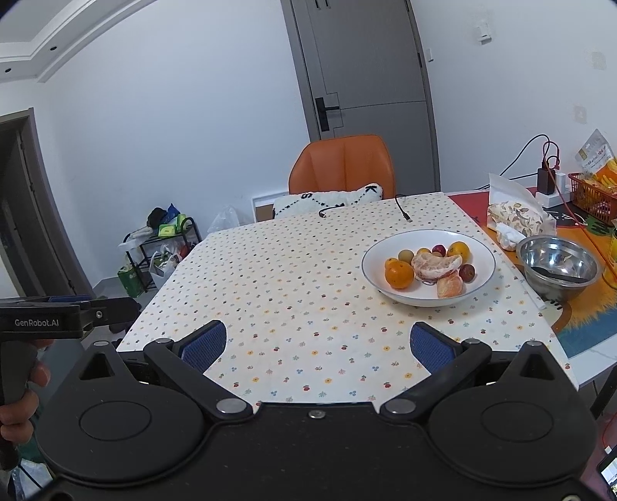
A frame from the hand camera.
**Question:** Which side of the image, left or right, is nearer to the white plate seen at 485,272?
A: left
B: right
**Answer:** B: right

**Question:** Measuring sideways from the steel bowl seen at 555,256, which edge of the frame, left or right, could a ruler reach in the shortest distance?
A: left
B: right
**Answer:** B: right

